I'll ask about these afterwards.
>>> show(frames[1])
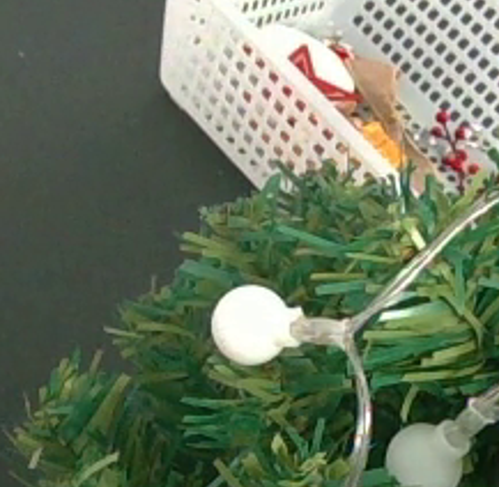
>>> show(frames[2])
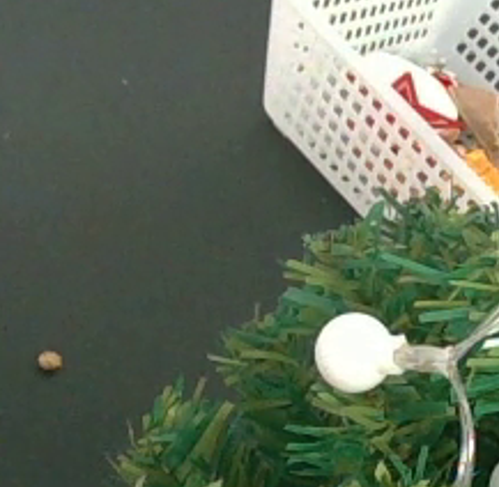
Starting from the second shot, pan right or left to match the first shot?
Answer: right
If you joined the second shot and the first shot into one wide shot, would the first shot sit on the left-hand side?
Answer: no
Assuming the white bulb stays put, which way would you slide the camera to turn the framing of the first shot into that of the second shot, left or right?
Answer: left
